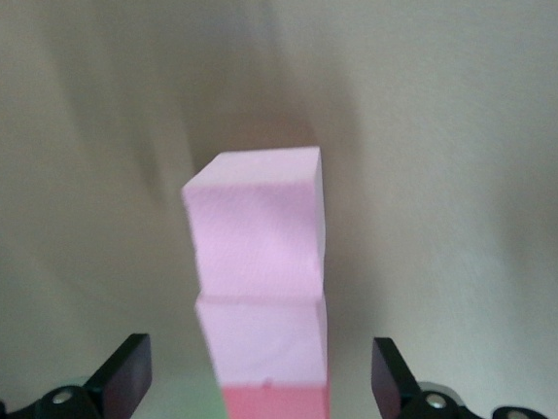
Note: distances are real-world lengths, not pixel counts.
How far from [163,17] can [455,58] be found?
0.148 metres

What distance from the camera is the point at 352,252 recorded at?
0.230m

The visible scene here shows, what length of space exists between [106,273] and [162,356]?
0.268 feet

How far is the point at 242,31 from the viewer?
19.2 cm

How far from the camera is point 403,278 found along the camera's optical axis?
230 millimetres

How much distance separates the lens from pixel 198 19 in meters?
0.194

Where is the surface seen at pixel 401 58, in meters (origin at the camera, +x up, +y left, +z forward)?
(0.073, -0.060, 0.183)

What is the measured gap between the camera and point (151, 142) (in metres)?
0.226

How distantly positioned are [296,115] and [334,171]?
3.8 cm

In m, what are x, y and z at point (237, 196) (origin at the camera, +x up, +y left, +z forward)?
(0.005, 0.018, 0.163)

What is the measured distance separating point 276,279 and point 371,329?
4.22 inches

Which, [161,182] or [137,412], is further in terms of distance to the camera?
[137,412]

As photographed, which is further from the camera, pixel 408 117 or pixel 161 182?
pixel 161 182

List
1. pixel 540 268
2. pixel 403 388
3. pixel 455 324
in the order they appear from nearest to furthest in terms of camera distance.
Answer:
pixel 403 388, pixel 540 268, pixel 455 324

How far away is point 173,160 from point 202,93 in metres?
0.045

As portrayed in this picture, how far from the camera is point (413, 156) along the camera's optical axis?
0.200 metres

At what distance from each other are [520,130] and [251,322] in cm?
16.5

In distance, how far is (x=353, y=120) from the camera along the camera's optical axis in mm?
199

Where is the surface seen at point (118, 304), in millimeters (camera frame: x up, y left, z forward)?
(-72, 122, 286)

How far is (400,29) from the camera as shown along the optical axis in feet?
0.584

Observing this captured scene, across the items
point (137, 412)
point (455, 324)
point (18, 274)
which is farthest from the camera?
point (137, 412)

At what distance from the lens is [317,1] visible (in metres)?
0.180
